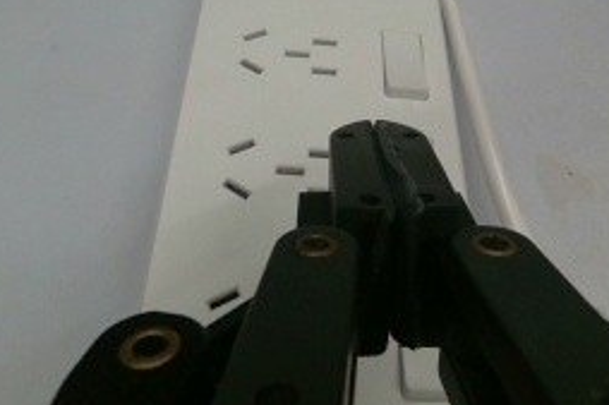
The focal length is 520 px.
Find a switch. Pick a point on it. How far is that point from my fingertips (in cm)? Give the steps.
Where the fingertips would meet: pixel (384, 170), depth ≈ 11.2 cm
Switch: pixel (406, 85), depth ≈ 16.6 cm
Ahead = object depth − fingertip depth = 16.6 − 11.2 = 5.4 cm
Right of the fingertips ≈ 1.2 cm
Down from the fingertips ≈ -2.6 cm
Total distance = √(ahead² + right² + down²) = √(5.4² + 1.2² + (-2.6)²) = 6.1 cm
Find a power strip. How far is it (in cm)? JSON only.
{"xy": [317, 58], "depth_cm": 17.1}
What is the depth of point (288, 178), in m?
0.147
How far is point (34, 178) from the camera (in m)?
0.164
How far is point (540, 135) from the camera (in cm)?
19.5
